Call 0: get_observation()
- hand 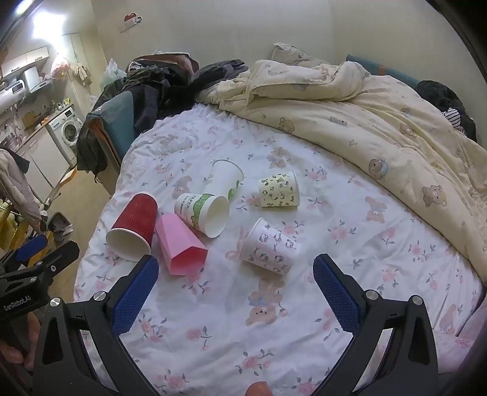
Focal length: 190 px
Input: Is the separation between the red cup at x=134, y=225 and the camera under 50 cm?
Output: yes
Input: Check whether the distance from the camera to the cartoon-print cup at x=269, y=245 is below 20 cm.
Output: no
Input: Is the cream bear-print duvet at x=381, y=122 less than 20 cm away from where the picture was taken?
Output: no
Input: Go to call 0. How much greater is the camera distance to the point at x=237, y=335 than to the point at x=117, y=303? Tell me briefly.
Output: Close to 14.4 cm.
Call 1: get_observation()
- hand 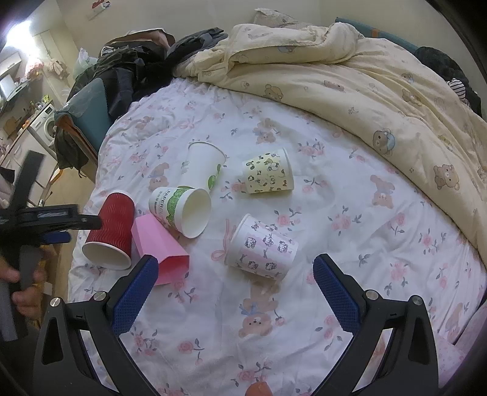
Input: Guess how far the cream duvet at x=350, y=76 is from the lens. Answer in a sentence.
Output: It's 35.0 cm away.
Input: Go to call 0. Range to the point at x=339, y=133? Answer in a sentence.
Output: It's 38.6 cm away.
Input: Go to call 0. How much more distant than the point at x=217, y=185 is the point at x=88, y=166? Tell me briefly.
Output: Just about 40.4 cm.
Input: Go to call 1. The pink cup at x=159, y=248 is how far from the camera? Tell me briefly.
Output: 21.9 cm.
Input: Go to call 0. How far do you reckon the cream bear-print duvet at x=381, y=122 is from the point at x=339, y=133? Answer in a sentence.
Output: It's about 20.2 cm.
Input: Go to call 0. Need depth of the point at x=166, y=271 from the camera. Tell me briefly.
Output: Maybe 29.1 cm.
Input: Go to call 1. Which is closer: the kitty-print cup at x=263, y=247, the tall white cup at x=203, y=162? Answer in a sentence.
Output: That would be the kitty-print cup.
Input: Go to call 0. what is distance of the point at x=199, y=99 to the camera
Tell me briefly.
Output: Roughly 86.3 cm from the viewpoint.
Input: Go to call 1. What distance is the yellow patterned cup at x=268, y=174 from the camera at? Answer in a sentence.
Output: I'd say 26.5 cm.
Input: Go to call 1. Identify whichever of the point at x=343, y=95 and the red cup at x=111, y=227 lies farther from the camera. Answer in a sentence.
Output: I think the point at x=343, y=95.
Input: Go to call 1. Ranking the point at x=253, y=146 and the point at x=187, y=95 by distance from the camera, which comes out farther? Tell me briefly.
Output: The point at x=187, y=95.
